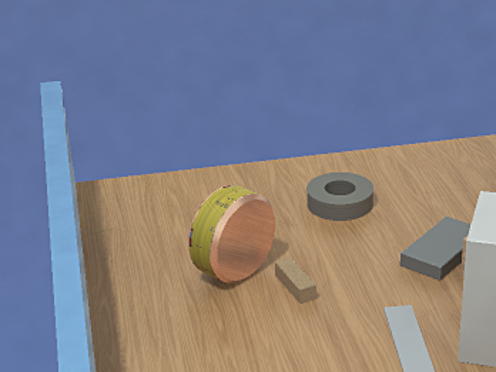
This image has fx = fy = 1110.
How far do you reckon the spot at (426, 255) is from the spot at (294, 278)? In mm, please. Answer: 127 mm
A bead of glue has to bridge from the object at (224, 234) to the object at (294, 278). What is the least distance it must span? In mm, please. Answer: 14 mm
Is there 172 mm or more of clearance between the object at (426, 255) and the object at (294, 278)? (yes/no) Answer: no
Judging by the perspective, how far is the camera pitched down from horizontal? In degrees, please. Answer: 28 degrees
